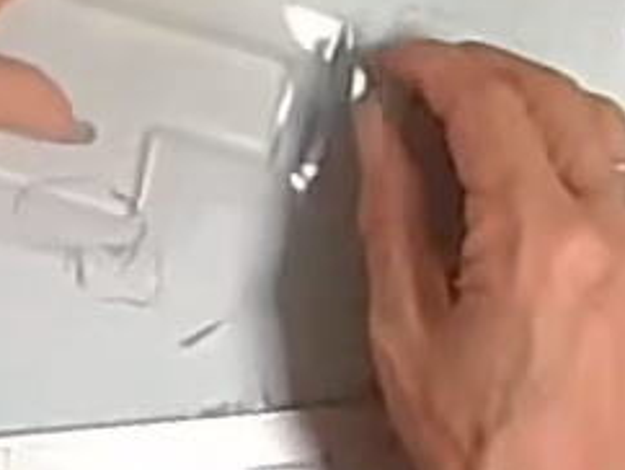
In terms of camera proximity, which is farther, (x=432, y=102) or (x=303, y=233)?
(x=303, y=233)

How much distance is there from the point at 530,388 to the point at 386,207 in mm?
59

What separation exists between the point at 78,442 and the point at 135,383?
0.069ft

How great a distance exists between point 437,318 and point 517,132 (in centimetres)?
4.6

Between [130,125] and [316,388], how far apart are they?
84 millimetres

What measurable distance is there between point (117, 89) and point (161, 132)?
16mm

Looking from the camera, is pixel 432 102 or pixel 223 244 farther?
pixel 223 244

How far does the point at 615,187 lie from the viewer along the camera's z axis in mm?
356

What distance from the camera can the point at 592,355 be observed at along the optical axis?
334 millimetres

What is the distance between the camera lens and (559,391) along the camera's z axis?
0.330 meters

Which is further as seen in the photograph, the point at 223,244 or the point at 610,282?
the point at 223,244

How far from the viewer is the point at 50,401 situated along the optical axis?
38.3 centimetres

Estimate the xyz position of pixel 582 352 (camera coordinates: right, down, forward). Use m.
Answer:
(0.058, 0.025, 0.332)

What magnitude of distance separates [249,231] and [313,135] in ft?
0.100

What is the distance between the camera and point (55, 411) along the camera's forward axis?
15.09 inches

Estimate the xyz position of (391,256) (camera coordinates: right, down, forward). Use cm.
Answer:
(1.9, 0.5, 35.6)

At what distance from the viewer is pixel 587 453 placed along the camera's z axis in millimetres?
334

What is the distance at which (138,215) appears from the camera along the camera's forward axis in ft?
1.270

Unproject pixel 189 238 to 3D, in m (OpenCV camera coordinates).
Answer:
(-0.032, 0.001, 0.391)

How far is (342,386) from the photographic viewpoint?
1.285ft

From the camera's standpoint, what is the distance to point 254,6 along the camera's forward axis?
0.390 meters
